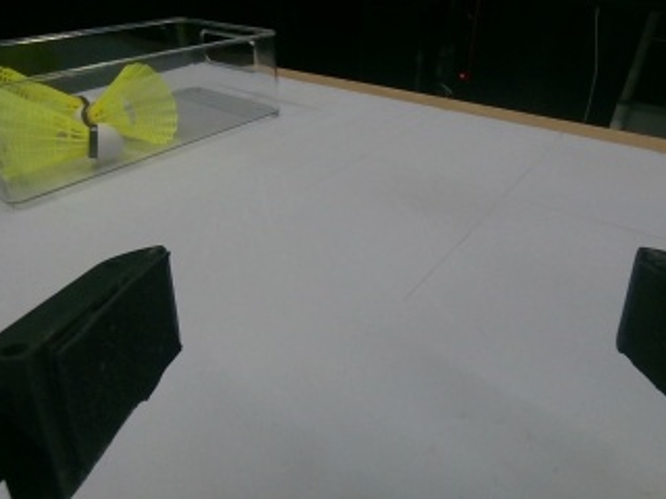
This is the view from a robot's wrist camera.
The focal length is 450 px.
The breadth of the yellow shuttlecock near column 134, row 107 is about 2 in.
